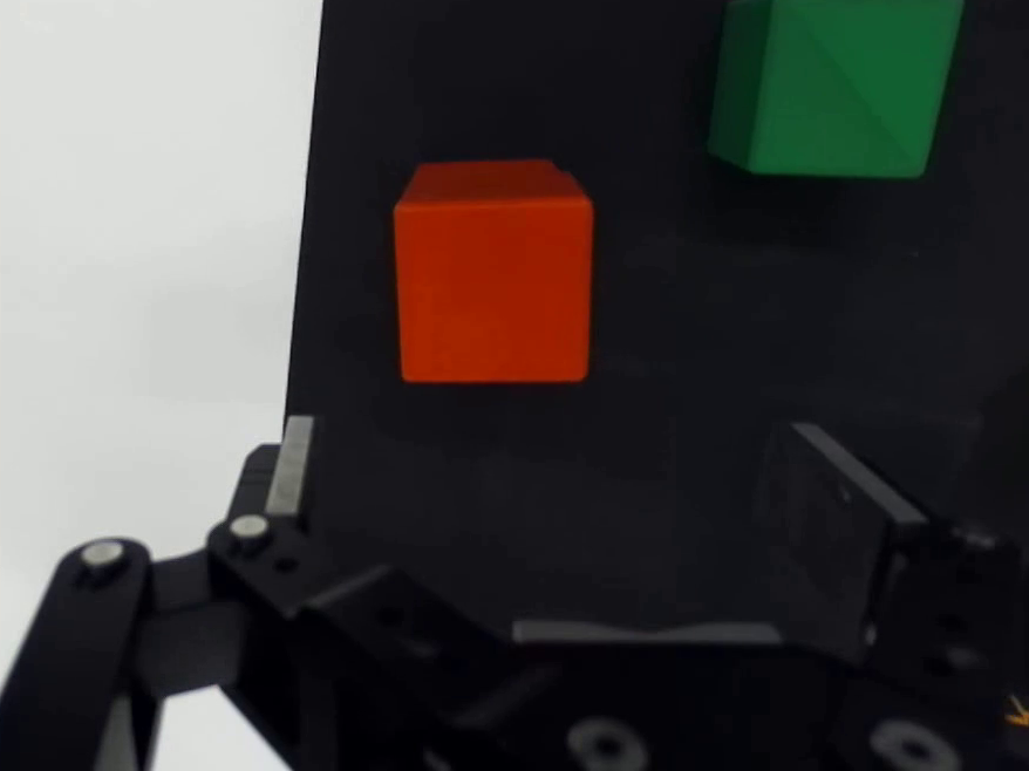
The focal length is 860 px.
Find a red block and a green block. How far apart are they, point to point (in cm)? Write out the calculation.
Red block: at (493, 291), depth ≈ 22.0 cm
Green block: at (852, 84), depth ≈ 23.9 cm
Offset in the image plane ≈ 11.8 cm
Depth offset = 23.9 − 22.0 = 1.9 cm
Straight-line distance = √(offset in the image plane² + depth offset²) = √(11.8² + 1.9²) = 12.0 cm
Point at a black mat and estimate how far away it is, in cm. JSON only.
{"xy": [663, 315], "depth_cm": 32.9}
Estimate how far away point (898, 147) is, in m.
0.243
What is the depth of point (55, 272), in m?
0.356
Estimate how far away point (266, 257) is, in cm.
34.3
